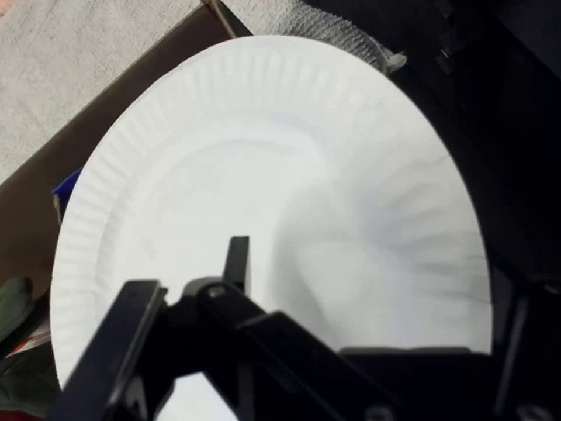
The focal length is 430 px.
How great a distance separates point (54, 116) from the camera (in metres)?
0.420

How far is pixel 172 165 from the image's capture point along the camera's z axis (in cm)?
22.4

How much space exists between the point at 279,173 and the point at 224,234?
1.61 inches

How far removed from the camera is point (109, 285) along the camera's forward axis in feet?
0.733

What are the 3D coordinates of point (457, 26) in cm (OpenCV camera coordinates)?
(14.6, -15.2, 35.3)

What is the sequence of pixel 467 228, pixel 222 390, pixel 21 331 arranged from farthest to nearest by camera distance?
pixel 21 331, pixel 467 228, pixel 222 390

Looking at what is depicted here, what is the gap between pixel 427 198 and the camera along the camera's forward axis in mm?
153

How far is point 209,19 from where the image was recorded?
0.774 feet

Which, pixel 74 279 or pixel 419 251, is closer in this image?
pixel 419 251

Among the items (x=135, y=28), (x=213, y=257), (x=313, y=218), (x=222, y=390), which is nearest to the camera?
(x=222, y=390)

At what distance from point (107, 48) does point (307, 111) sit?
299 millimetres

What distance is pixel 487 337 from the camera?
0.452 feet

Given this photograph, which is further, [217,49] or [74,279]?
[74,279]

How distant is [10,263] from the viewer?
0.352 metres

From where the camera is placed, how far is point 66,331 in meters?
0.217

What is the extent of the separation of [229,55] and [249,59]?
0.011 metres

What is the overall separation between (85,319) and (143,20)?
0.923 feet

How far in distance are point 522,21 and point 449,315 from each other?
0.928ft

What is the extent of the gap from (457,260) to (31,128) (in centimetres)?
43.4

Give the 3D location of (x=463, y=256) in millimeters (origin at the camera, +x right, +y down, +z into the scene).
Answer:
(62, 16, 147)

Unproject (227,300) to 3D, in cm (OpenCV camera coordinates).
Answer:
(-1.4, 2.3, 11.1)

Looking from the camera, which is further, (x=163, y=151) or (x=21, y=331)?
(x=21, y=331)

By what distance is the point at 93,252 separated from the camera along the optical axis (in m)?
0.226
